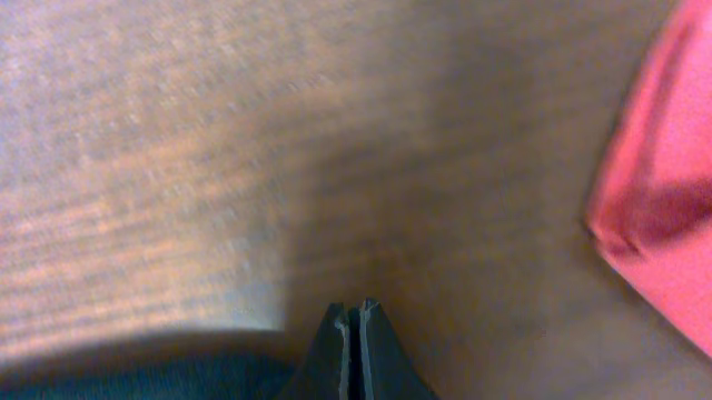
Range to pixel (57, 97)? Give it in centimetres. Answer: around 11.7 cm
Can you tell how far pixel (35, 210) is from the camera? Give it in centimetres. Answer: around 11.4 cm
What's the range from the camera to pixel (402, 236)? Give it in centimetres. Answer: around 10.3 cm
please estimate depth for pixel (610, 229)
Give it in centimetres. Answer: around 9.5 cm
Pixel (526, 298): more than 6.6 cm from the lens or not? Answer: yep
